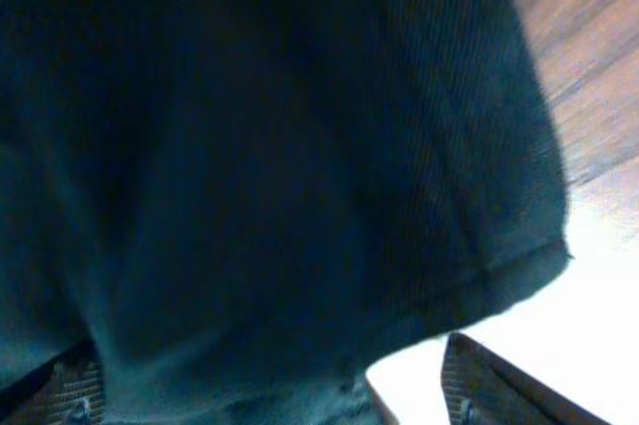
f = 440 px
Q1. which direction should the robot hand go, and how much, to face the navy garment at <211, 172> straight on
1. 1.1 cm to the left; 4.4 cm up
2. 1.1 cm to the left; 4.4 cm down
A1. 1

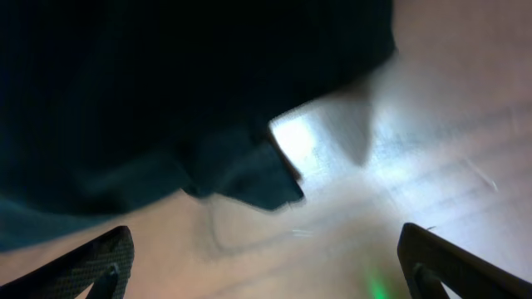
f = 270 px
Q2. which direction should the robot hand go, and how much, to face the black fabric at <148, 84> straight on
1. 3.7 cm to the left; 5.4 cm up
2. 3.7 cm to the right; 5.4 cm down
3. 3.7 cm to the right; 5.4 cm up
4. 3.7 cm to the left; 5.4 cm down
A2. 1

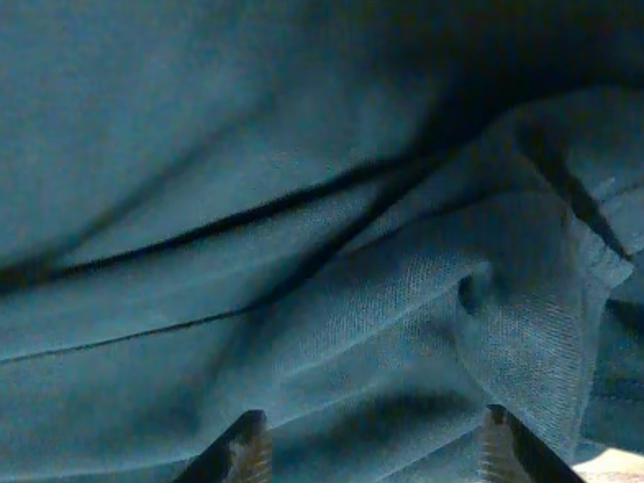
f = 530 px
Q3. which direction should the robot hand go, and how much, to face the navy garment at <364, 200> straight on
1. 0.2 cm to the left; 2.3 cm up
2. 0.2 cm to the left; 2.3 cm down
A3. 1

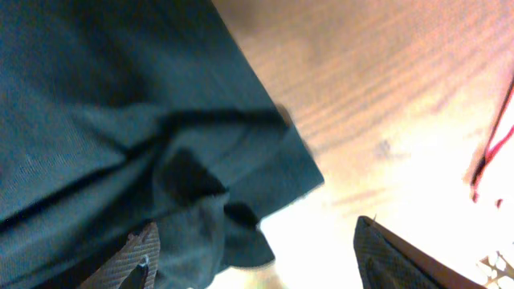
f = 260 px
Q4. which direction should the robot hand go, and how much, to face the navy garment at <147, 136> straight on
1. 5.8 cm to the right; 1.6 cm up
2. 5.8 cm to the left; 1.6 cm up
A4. 2

